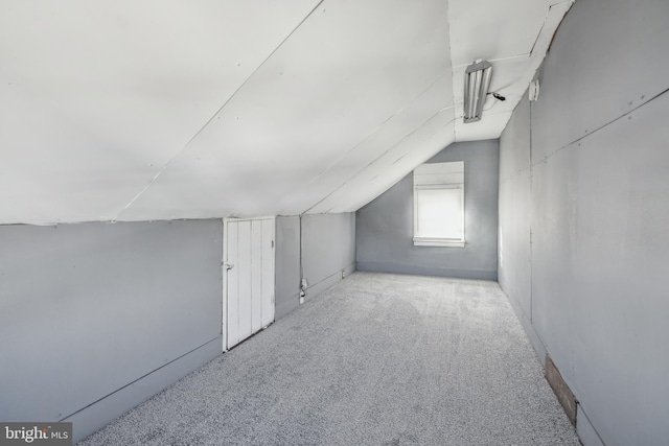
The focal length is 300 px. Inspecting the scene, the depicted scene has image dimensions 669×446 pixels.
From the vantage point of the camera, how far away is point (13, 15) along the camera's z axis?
0.73m

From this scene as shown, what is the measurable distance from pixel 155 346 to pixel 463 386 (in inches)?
84.8

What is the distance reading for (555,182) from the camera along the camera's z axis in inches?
81.6

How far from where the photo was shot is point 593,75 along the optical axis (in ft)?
4.95

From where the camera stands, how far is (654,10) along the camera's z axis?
106 cm

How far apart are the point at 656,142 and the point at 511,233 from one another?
9.81ft

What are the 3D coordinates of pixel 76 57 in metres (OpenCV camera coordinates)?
(-0.75, -0.48, 0.87)

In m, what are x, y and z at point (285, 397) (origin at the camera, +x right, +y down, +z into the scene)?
(-0.32, 1.17, 2.00)

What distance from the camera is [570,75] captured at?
1804 mm

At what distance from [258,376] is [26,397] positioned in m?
1.27

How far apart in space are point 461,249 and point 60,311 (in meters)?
5.37

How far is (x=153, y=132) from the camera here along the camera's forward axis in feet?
4.10

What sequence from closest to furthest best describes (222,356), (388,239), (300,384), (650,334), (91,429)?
1. (650,334)
2. (91,429)
3. (300,384)
4. (222,356)
5. (388,239)

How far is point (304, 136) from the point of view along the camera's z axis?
1966 millimetres

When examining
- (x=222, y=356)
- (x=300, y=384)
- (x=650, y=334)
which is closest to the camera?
(x=650, y=334)

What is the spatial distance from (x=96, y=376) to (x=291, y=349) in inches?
56.2

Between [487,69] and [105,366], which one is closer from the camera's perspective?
[105,366]

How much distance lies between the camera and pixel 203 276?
2.43m

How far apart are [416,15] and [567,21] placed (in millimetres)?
1073

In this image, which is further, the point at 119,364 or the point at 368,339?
the point at 368,339

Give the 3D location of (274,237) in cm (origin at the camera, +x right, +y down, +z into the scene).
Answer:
(-68, 17, 341)

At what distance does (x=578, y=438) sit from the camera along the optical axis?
1632 millimetres

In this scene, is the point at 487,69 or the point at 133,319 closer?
the point at 133,319
